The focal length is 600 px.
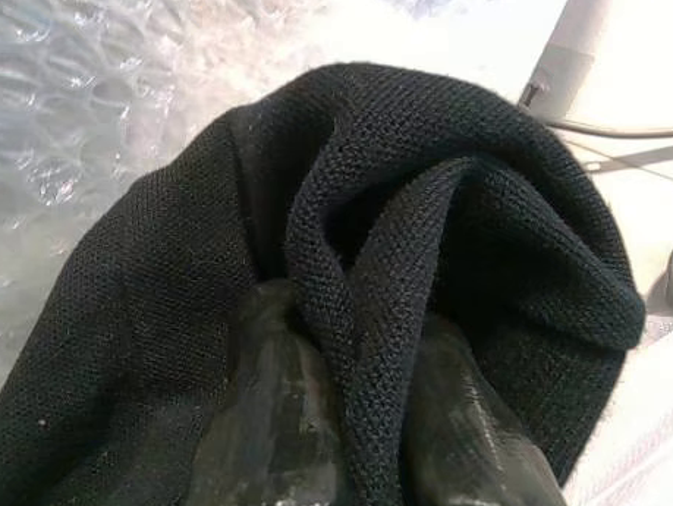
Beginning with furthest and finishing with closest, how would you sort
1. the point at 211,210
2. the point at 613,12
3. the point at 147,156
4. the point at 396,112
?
the point at 613,12, the point at 147,156, the point at 211,210, the point at 396,112

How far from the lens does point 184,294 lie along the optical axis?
93 millimetres

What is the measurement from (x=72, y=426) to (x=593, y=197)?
8.4cm

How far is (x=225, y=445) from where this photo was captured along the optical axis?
0.06m

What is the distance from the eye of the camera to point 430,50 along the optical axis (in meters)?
0.20

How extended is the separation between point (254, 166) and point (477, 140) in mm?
29

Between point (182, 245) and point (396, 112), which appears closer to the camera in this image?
point (396, 112)

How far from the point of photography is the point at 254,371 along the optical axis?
6.3cm

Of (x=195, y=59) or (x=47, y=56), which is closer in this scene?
(x=47, y=56)

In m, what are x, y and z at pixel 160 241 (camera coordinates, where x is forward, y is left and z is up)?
(0.090, 0.027, 0.002)

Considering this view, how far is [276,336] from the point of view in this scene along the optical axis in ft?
0.22

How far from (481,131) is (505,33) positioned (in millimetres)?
188

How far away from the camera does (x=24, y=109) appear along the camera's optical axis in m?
0.09

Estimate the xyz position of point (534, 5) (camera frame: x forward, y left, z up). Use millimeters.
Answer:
(245, -79, 99)

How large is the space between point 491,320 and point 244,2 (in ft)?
0.26

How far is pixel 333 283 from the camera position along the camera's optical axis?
6.7 cm

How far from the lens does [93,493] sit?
3.72 inches

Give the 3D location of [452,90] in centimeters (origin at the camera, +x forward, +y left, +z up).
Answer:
(7.0, -1.3, 1.9)

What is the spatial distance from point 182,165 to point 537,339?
56mm

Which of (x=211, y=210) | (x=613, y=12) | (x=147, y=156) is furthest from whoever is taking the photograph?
(x=613, y=12)

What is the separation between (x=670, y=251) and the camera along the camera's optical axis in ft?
1.15

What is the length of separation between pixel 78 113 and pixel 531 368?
0.261 feet

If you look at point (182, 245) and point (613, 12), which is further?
point (613, 12)
